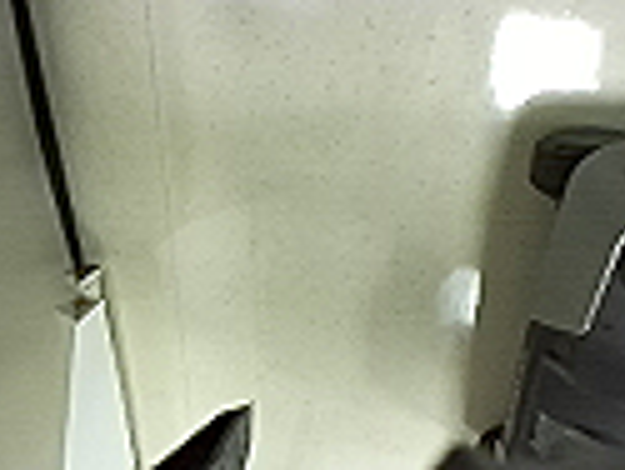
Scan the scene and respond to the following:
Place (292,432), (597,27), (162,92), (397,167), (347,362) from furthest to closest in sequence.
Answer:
(292,432)
(347,362)
(162,92)
(397,167)
(597,27)

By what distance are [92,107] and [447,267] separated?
598 millimetres

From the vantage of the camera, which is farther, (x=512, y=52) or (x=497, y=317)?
(x=497, y=317)

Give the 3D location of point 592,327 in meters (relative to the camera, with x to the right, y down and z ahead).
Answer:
(0.273, 0.091, 0.428)

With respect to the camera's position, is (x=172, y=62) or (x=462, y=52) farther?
(x=172, y=62)

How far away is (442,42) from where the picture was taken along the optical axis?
23.52 inches

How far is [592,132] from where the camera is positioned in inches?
20.34

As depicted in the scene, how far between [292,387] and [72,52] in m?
0.725

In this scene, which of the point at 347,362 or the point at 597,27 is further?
the point at 347,362

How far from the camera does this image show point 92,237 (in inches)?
29.31

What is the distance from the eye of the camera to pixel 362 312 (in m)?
0.814

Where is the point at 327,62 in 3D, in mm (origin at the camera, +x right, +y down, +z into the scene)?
(22, -245, 638)

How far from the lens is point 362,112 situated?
2.154 ft

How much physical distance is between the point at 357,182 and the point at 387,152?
66mm

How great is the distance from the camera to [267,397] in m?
0.988

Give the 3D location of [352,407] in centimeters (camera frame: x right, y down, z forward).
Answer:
(8.5, 36.5, 95.0)

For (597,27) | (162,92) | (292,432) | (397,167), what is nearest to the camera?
(597,27)

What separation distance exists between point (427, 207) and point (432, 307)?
179 mm

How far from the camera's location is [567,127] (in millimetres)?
542

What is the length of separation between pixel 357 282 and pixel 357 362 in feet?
0.669

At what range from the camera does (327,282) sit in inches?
31.57

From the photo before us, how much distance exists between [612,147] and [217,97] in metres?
0.550

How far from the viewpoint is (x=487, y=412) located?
26.70 inches
